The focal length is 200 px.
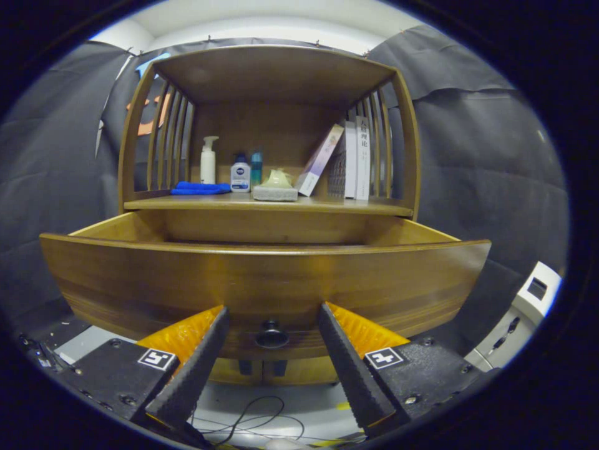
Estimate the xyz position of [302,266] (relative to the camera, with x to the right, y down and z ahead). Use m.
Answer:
(0.002, 0.033, 0.137)

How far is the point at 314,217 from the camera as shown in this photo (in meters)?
0.439

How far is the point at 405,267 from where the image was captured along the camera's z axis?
6.07 inches

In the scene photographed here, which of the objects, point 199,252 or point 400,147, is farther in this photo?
point 400,147

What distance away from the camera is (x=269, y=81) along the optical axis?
406mm

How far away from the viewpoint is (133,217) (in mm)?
260

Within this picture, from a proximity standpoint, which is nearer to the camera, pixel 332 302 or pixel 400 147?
pixel 332 302

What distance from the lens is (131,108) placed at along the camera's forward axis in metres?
0.207

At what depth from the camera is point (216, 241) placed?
41.9cm

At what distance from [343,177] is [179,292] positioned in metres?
0.481

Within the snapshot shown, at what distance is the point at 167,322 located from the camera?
5.13 inches

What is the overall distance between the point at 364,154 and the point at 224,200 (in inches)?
15.11

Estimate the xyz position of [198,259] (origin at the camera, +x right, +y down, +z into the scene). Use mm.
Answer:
(-69, 27, 123)

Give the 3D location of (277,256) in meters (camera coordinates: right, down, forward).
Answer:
(-0.014, 0.024, 0.132)

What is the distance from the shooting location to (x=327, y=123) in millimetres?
603

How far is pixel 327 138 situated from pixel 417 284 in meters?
0.445

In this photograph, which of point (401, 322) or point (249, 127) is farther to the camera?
point (249, 127)

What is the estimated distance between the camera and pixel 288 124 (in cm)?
58.5

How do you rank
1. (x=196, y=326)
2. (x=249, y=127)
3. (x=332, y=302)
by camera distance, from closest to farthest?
(x=196, y=326)
(x=332, y=302)
(x=249, y=127)

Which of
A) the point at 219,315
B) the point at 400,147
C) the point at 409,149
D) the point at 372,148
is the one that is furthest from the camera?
the point at 400,147

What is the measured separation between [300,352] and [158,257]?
16.1cm

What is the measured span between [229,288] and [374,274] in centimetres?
11.2

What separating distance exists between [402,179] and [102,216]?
1.705m
